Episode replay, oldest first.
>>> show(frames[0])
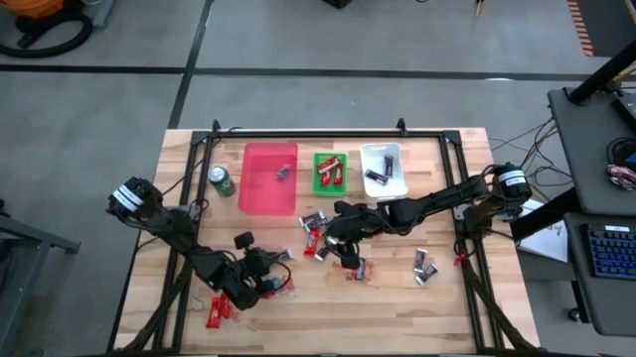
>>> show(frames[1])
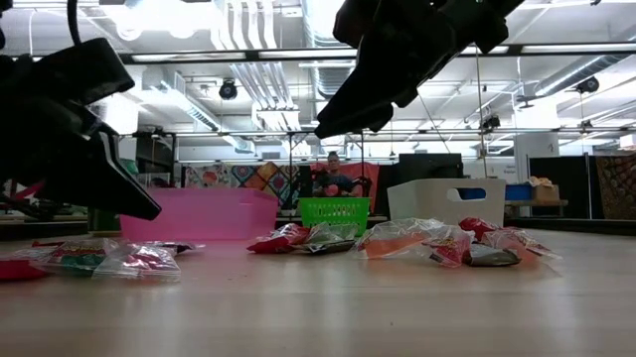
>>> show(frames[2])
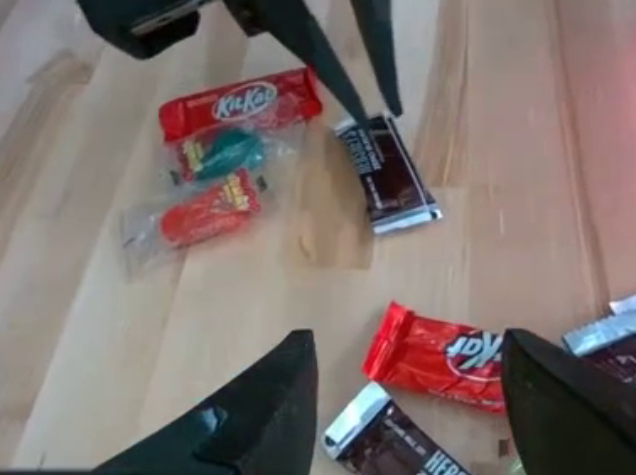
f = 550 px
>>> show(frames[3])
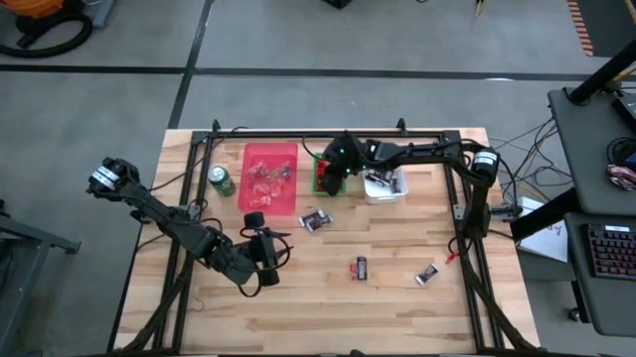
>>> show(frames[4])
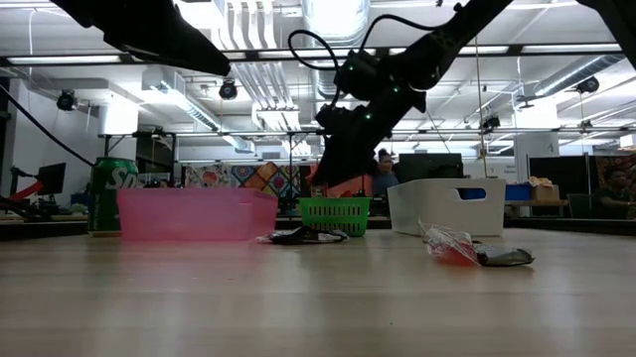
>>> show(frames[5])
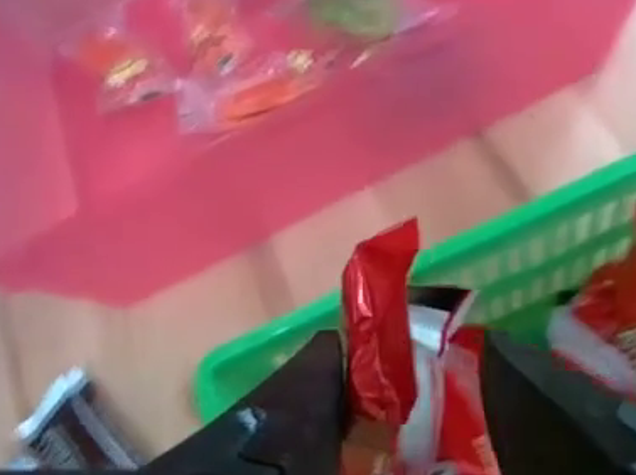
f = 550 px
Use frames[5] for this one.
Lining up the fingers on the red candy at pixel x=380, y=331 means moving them 0.9 centimeters left and 0.9 centimeters up.
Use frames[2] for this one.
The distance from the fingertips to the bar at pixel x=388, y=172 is 16.9 centimeters.
